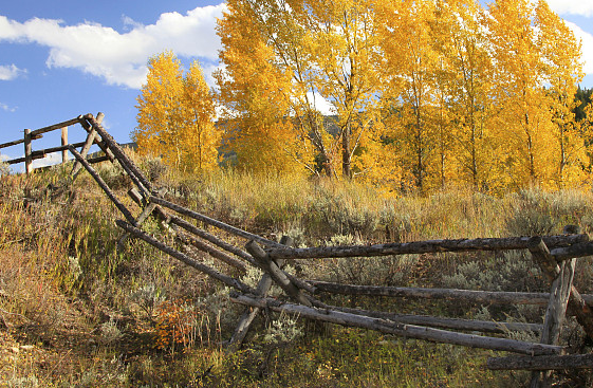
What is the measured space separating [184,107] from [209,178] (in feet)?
34.7

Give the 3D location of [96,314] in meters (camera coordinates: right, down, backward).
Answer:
(-2.79, 1.68, -6.69)

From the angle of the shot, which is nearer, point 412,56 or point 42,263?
point 42,263

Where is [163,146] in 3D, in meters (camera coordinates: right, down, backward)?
(-6.53, -2.40, -22.62)

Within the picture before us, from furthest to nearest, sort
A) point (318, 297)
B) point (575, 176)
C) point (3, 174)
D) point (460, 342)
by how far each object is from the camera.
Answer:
1. point (575, 176)
2. point (3, 174)
3. point (318, 297)
4. point (460, 342)

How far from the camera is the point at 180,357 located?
544 centimetres

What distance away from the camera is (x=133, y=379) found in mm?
5080

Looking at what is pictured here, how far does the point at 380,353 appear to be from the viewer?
4.79m

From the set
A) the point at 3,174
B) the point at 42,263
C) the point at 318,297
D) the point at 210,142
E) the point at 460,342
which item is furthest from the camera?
the point at 210,142

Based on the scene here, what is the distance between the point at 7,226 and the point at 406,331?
23.8ft

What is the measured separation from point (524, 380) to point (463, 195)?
6755 mm

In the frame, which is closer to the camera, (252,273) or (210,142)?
(252,273)

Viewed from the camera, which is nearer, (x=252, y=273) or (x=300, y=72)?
(x=252, y=273)

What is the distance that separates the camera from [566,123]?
14388mm

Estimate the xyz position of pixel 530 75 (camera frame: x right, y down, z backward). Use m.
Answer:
(7.73, -3.92, -13.82)

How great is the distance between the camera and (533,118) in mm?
13929

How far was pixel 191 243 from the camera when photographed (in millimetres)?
7499

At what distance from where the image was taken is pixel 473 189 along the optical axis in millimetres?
12935

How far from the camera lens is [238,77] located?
16.0 meters

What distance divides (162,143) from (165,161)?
715cm

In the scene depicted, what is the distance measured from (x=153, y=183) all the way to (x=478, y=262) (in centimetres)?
791

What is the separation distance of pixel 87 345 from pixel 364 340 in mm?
3466

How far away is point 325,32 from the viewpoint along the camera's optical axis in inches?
584
